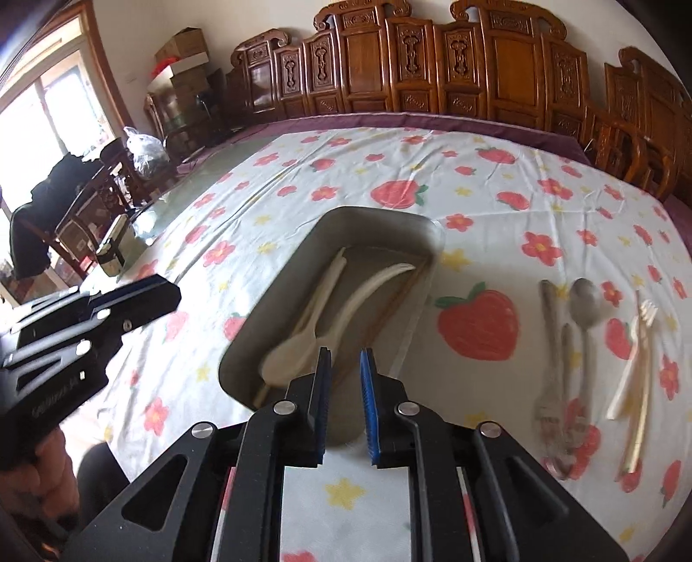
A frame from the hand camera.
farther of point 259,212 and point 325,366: point 259,212
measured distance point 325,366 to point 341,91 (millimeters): 1433
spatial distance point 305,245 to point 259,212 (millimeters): 207
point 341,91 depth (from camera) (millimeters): 1081
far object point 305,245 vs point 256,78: point 256,78
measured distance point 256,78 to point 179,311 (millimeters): 1688
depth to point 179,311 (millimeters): 299
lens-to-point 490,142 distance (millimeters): 440
